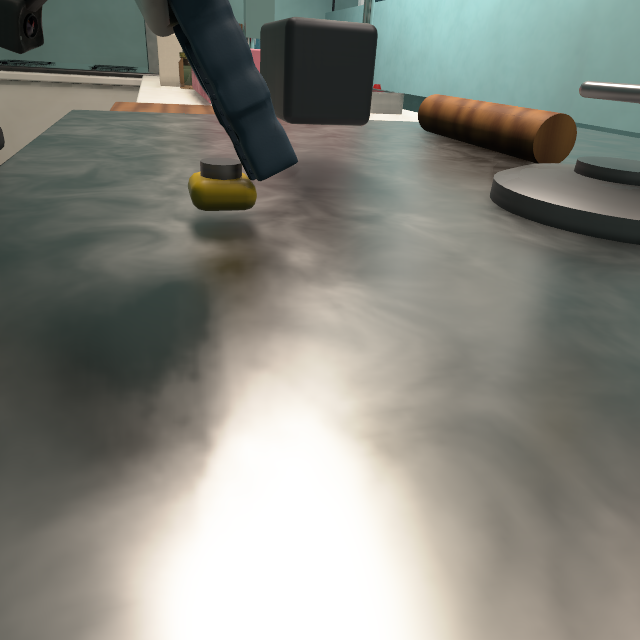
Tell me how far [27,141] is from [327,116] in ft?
8.95

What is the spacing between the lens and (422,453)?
13.1 centimetres

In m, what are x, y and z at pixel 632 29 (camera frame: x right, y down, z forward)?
(0.846, -0.786, 1.356)

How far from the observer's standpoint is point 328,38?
15.95 inches

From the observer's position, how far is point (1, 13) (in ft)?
0.80

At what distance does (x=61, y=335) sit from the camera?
0.568ft

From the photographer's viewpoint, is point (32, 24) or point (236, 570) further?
point (32, 24)

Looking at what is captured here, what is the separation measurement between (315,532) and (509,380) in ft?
0.29

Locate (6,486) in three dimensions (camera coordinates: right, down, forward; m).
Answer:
(-0.071, 0.038, 0.113)

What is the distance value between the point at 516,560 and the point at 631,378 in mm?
98

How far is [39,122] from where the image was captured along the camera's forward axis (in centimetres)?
255.5

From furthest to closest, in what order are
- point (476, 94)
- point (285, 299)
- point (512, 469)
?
point (476, 94) → point (285, 299) → point (512, 469)

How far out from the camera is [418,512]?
0.373 feet

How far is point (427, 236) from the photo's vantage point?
0.989ft

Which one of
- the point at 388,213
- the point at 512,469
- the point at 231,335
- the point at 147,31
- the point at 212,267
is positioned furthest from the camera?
the point at 147,31

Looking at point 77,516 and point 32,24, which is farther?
point 32,24

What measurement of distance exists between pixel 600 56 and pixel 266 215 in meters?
1.58

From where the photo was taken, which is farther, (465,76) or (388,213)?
(465,76)

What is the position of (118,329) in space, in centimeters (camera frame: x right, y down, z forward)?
(-7.2, 0.3, 17.9)

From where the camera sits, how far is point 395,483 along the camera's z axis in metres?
0.12

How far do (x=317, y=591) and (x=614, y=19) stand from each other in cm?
178.9

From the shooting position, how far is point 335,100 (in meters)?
0.43
